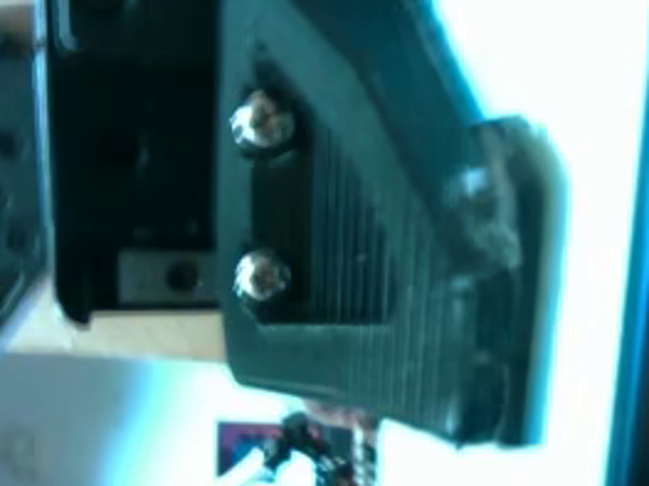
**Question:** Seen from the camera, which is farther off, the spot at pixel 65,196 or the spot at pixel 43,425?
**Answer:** spot at pixel 43,425

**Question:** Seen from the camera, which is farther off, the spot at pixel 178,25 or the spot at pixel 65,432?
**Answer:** spot at pixel 65,432

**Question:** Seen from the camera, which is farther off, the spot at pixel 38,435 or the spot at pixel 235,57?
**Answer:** spot at pixel 38,435

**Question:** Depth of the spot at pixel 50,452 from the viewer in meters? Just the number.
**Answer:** 4.02

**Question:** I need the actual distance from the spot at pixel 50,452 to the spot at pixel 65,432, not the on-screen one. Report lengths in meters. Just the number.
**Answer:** 0.11

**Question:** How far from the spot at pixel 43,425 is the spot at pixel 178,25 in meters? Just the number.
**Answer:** 4.20

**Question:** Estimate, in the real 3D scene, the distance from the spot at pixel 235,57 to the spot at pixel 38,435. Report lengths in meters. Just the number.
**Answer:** 4.23

